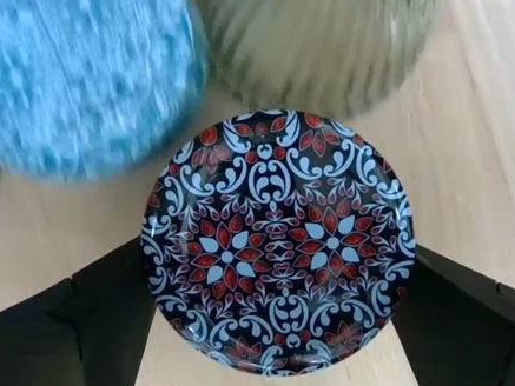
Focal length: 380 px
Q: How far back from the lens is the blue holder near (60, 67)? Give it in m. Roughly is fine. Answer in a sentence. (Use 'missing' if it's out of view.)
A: I'd say 0.09m.
